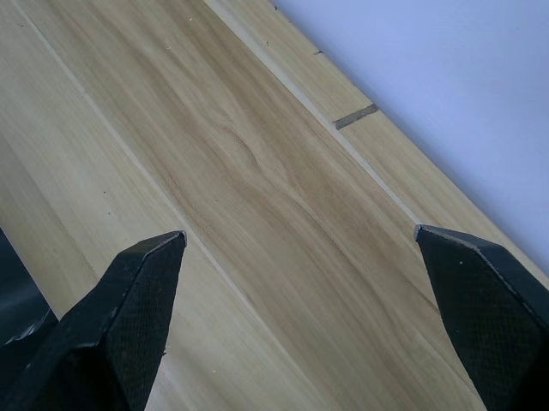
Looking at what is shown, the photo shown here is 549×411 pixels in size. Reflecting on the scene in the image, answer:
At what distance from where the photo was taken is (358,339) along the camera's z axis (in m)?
0.22

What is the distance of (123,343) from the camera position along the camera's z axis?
0.202 feet

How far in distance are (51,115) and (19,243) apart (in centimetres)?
10.0

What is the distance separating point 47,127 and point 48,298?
4.99 inches

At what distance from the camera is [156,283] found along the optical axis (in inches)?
3.11

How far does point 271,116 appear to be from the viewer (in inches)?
10.76

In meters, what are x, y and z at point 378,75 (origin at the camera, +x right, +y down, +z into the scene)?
(0.103, -0.127, 0.328)

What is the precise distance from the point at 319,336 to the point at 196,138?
0.555ft

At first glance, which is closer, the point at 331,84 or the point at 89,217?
the point at 89,217

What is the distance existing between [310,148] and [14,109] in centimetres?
22.9

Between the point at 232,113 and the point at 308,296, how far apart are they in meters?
0.15

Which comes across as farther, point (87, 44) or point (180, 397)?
point (87, 44)

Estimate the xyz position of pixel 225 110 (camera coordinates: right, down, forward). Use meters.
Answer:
(-0.039, -0.077, 0.270)

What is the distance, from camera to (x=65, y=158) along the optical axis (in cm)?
24.0

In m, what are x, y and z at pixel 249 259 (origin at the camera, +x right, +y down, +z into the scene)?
(-0.017, 0.038, 0.233)

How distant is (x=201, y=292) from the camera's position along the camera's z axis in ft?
0.73

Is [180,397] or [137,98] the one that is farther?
[137,98]

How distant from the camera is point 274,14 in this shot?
313mm

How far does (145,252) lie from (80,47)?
27.9cm

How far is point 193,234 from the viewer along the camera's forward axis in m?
0.23

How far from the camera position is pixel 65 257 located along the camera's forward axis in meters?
0.22
